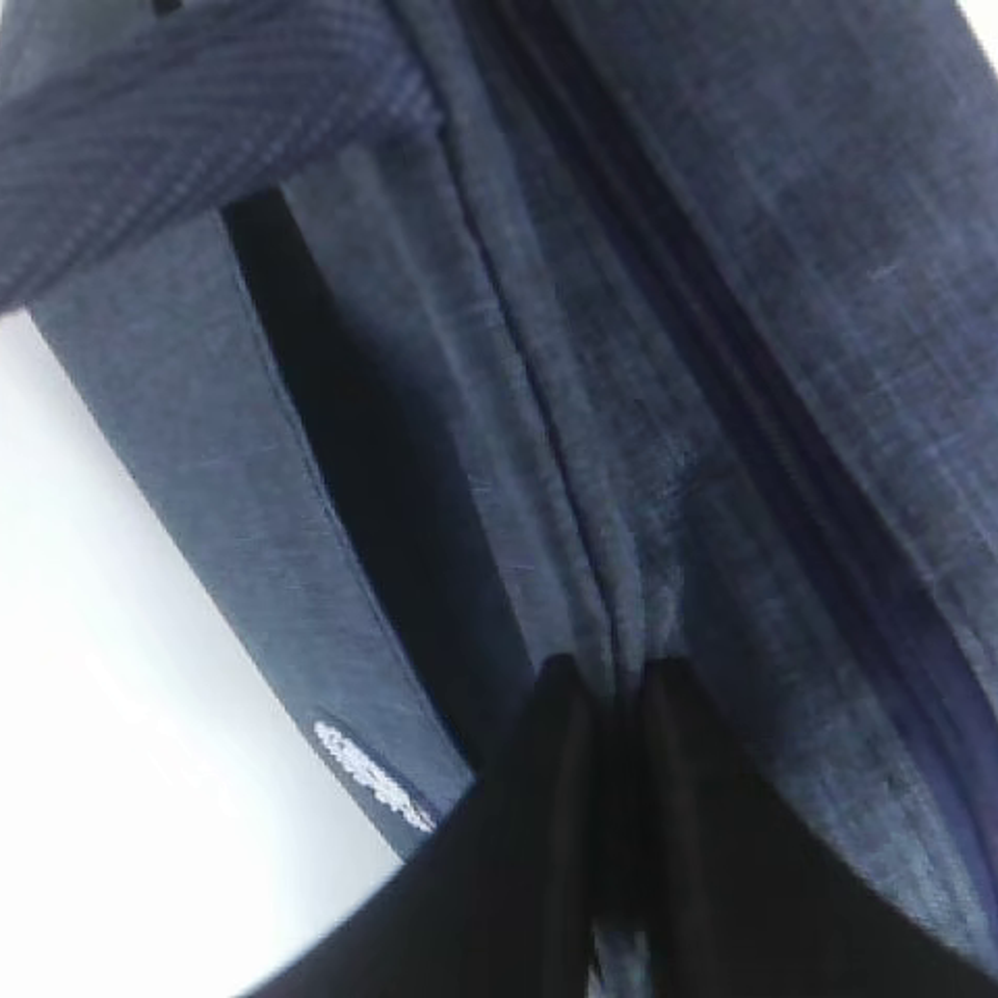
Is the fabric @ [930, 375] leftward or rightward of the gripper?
Right
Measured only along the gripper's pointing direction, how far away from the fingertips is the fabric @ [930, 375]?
7 mm
